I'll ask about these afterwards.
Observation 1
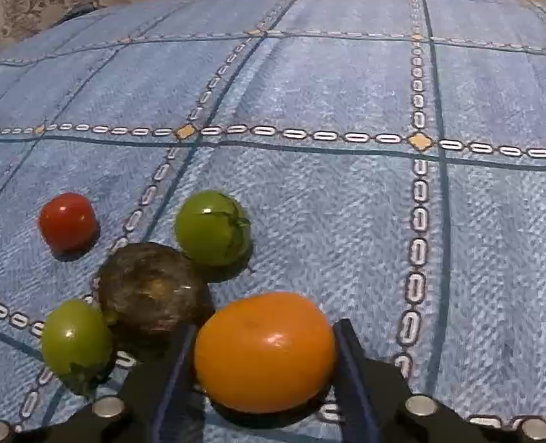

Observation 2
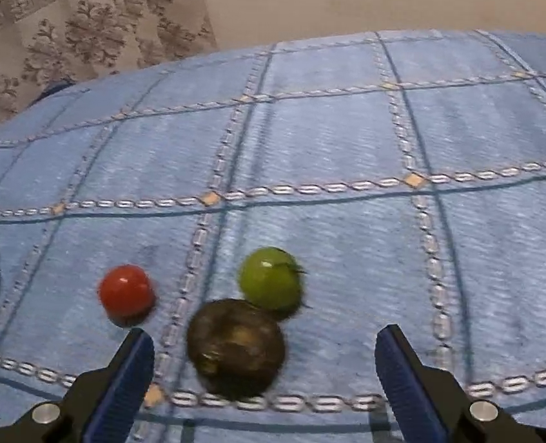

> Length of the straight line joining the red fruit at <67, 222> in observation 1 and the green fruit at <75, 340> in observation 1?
63 millimeters
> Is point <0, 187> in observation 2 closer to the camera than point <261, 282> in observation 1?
no
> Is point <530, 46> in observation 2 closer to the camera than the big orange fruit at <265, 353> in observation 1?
no
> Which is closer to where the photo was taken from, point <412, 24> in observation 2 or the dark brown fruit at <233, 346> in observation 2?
the dark brown fruit at <233, 346> in observation 2
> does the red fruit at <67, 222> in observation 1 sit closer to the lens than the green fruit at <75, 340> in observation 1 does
no
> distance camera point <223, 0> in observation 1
376 millimeters
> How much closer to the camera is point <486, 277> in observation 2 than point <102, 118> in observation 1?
72 millimeters
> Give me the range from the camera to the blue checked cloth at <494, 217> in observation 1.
147 millimeters
